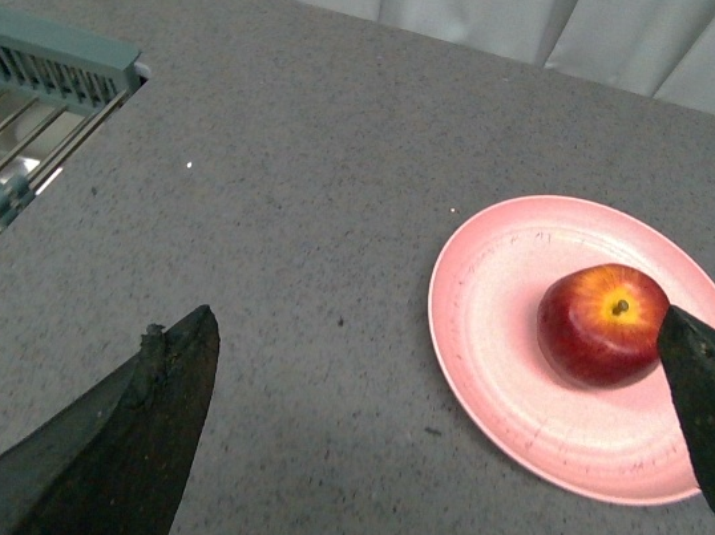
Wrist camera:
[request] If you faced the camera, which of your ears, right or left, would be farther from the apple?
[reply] right
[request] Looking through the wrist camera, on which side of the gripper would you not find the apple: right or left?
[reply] left
